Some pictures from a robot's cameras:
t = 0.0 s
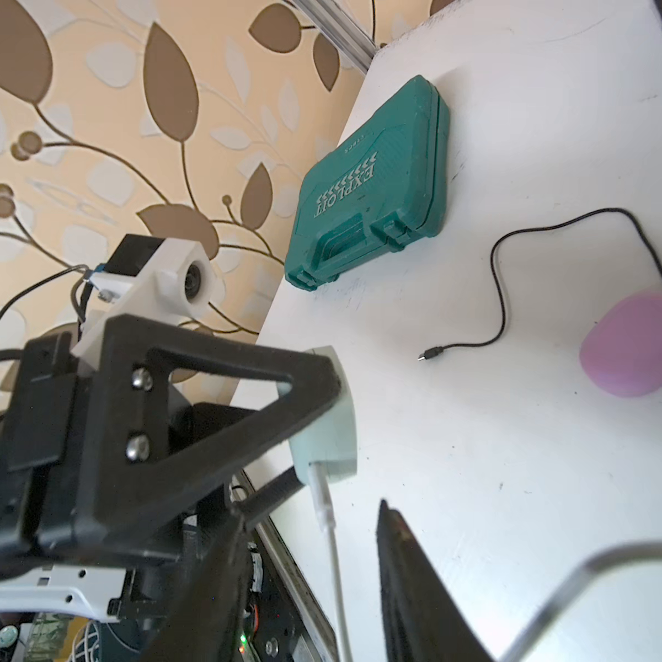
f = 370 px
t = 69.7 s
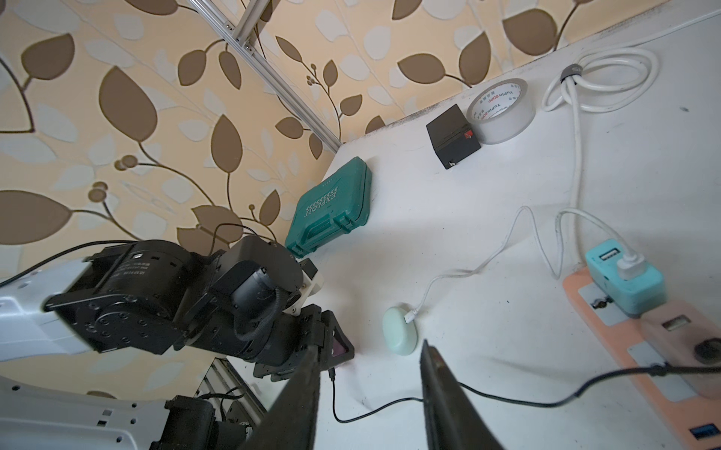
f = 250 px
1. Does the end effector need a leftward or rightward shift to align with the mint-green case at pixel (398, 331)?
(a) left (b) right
(b)
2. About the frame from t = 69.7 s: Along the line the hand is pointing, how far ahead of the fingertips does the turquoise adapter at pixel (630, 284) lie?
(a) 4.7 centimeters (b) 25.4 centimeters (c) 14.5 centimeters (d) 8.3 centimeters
(d)
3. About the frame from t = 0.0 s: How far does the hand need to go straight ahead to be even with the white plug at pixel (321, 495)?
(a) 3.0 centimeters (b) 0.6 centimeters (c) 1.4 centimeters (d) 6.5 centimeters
(a)
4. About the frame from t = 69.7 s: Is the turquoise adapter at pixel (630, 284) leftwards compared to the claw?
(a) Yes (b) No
(b)
